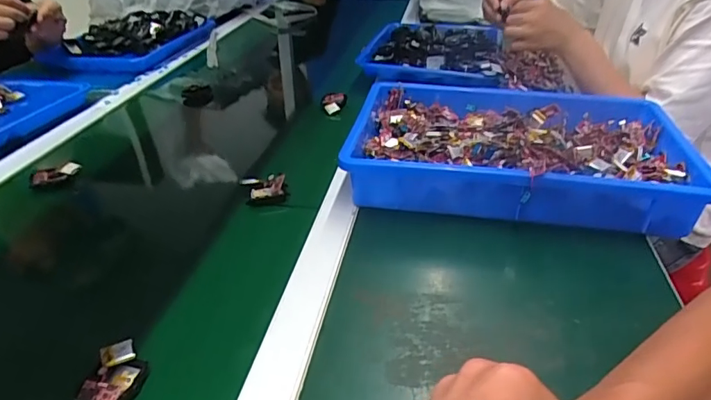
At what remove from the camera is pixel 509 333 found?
1.272 feet

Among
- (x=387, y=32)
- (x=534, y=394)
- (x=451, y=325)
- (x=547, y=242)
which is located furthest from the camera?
(x=387, y=32)

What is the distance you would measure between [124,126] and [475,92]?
5.933ft

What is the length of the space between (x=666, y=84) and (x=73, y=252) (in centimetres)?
123.0

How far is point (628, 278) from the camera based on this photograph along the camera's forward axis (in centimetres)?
45.5

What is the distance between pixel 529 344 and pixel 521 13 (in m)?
0.597

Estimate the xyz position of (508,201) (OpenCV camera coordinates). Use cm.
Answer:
(15.6, 0.2, 50.4)

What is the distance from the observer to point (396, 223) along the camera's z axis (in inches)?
21.00

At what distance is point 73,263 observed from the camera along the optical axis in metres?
1.163

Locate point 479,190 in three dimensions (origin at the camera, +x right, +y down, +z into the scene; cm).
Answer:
(12.6, -0.9, 50.4)

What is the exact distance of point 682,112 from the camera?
0.703 meters

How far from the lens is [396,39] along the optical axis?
39.58 inches

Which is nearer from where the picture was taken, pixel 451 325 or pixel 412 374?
pixel 412 374

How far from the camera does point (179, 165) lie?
163.4 cm

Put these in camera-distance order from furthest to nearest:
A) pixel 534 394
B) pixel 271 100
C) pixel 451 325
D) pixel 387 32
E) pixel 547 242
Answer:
1. pixel 271 100
2. pixel 387 32
3. pixel 547 242
4. pixel 451 325
5. pixel 534 394

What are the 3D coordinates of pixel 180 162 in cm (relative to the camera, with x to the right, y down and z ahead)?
(-56.2, -11.9, 161.9)

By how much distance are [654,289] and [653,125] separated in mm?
262

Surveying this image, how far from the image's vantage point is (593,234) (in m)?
0.496

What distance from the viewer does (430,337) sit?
38.6cm

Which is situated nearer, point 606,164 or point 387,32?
point 606,164

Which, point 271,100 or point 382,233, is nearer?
point 382,233

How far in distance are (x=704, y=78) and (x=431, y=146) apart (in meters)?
0.425

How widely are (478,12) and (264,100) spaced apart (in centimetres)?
69.9
